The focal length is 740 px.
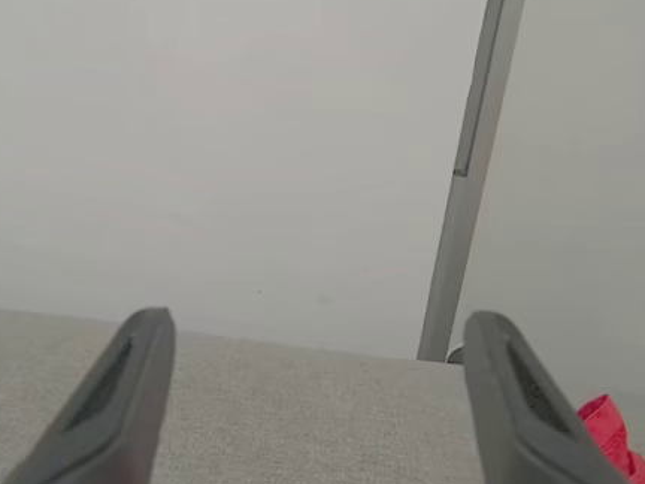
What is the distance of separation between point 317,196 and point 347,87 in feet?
0.344

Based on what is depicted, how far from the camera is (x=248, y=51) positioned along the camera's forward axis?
656 mm

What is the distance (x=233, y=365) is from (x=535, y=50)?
420 millimetres

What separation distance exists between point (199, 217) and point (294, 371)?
0.893ft

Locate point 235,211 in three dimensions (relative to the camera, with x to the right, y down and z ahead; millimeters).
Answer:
(-84, -30, 707)

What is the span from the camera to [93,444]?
0.079 meters

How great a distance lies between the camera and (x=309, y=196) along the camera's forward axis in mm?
700

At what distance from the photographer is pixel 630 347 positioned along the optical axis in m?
0.793

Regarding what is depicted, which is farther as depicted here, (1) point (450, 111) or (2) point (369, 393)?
(1) point (450, 111)

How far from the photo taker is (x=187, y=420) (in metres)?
0.396

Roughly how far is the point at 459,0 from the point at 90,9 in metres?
0.320

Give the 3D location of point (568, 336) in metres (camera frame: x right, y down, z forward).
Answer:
(0.262, 0.101, 0.790)

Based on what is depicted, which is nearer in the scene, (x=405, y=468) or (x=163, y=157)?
(x=405, y=468)

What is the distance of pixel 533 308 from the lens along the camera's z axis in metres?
0.779

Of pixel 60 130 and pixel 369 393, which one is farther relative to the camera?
pixel 60 130

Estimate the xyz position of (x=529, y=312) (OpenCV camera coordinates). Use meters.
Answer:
(0.217, 0.074, 0.779)

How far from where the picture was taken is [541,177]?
2.398 ft

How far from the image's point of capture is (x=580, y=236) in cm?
75.1

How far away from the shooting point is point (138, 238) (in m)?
0.720

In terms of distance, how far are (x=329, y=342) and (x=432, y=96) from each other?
263mm
